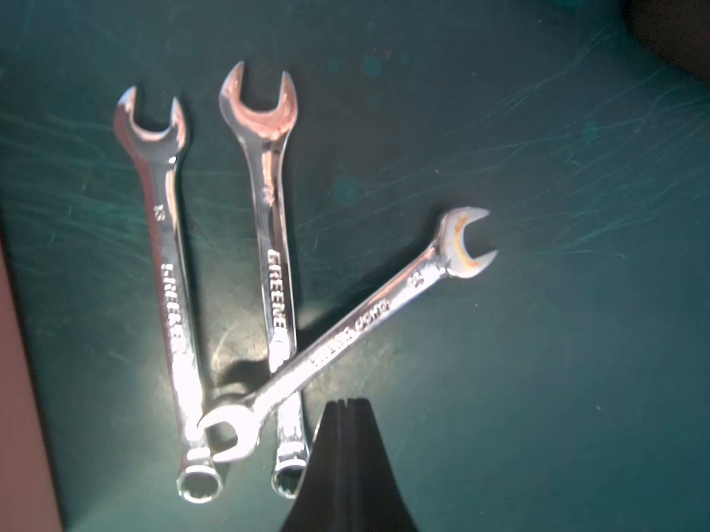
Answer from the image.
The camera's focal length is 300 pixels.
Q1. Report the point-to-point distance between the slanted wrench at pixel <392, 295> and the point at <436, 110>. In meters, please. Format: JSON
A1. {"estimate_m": 0.075}

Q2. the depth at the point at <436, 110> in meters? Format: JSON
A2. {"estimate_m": 0.126}

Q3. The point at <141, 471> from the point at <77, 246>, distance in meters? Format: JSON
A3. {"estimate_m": 0.102}

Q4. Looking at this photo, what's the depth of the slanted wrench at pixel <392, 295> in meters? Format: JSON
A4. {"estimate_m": 0.133}

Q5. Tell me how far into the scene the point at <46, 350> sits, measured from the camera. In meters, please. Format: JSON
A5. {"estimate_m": 0.118}

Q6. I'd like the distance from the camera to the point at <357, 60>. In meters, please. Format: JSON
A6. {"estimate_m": 0.117}

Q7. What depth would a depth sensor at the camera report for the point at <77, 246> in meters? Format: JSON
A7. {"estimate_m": 0.112}

